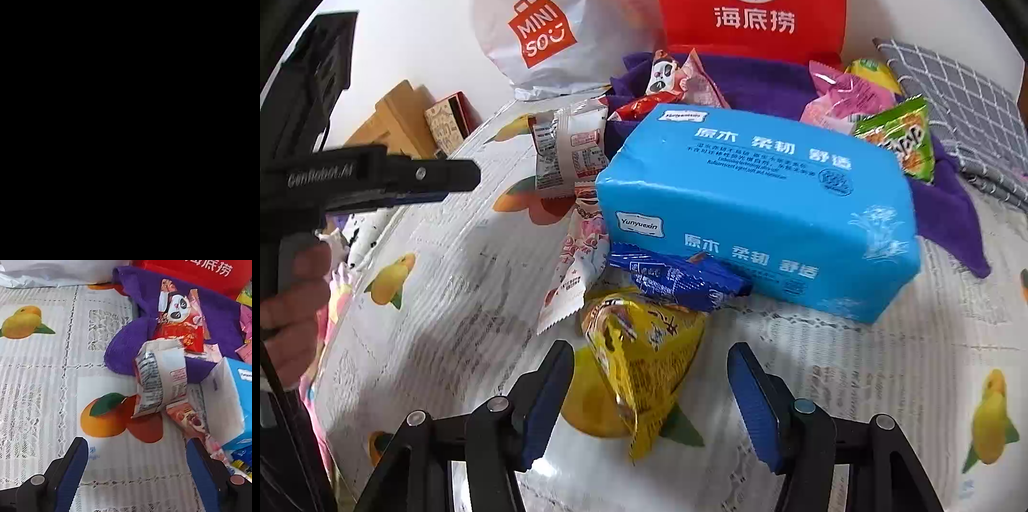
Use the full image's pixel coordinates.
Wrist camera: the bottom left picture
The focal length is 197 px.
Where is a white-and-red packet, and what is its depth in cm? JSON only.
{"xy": [160, 380], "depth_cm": 17.9}
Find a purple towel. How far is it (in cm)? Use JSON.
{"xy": [128, 348], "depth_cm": 19.9}
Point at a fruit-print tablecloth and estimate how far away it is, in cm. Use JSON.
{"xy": [12, 399], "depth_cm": 16.6}
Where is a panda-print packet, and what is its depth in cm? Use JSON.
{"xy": [179, 313], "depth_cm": 24.4}
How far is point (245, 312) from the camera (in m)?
0.299
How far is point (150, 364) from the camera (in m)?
0.176
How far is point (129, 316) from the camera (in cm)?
27.0
